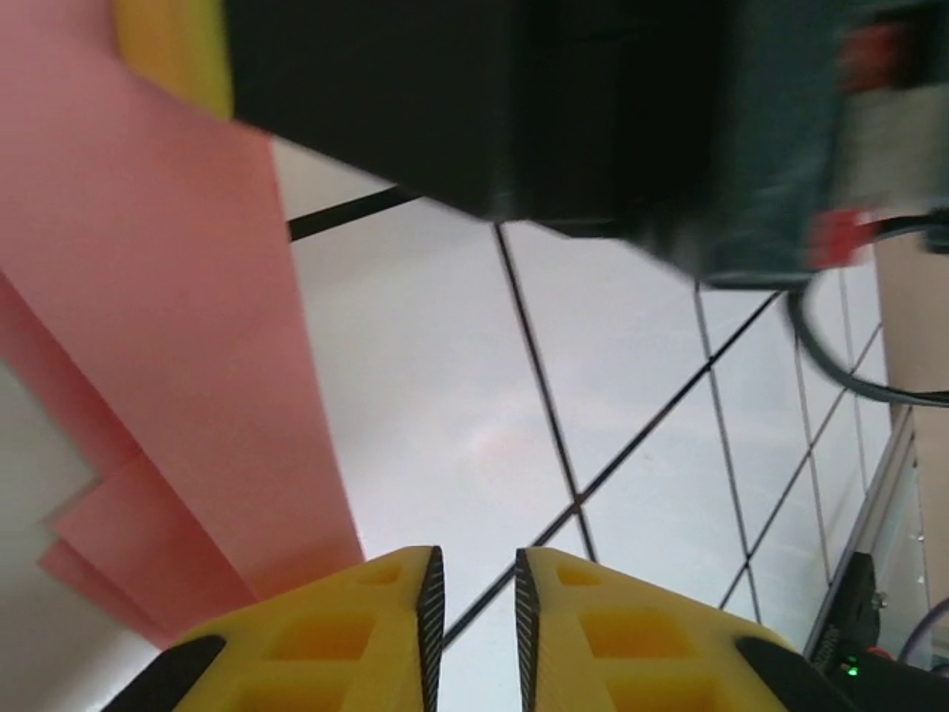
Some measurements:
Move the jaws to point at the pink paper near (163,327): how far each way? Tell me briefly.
Adjust 5.2 centimeters to the left and 3.4 centimeters up.
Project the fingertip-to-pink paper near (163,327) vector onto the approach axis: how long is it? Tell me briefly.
Around 1.9 centimeters forward.
